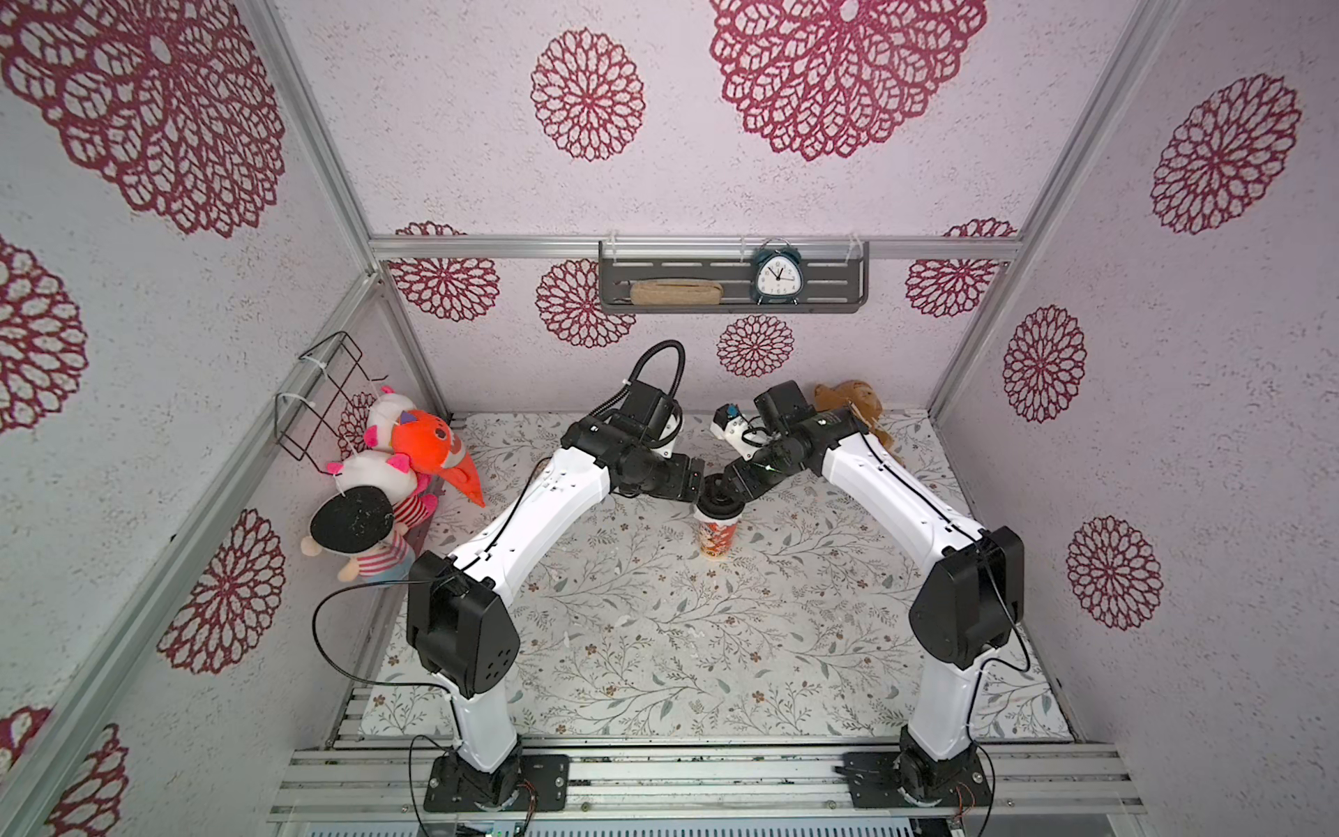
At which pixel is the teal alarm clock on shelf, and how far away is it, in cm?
(777, 270), 91.4 cm
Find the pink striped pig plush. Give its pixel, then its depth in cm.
(420, 508), 96.9 cm
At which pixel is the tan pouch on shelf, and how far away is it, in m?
(652, 291), 0.899 m
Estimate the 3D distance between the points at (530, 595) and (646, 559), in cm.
22.3
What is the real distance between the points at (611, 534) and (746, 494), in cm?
35.6
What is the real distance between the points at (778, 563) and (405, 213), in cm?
92.6
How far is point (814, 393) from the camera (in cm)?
115.0
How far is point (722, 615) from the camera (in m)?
0.93
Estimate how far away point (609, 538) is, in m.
1.02
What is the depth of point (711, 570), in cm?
98.2
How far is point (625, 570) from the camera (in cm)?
98.4
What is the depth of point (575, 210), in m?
0.91
